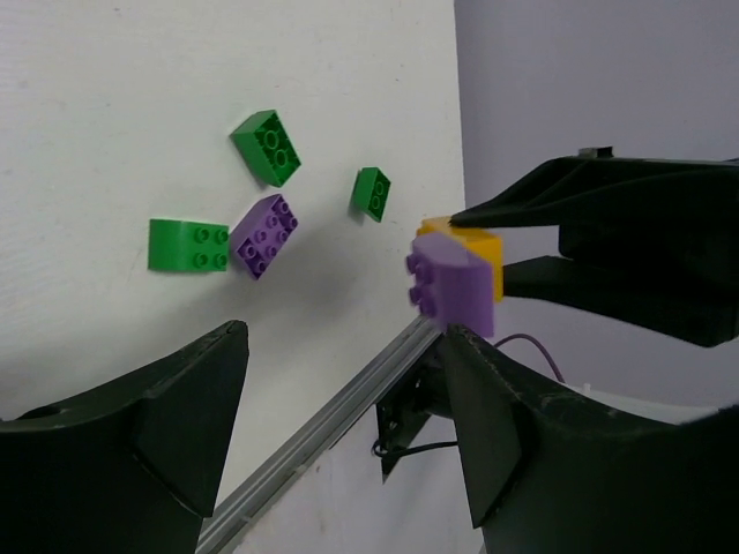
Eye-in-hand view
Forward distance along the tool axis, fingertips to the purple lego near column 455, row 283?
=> 3.3 cm along the approach axis.
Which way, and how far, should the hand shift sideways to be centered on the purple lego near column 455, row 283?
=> 4.3 cm to the right to line up with the purple lego near column 455, row 283.
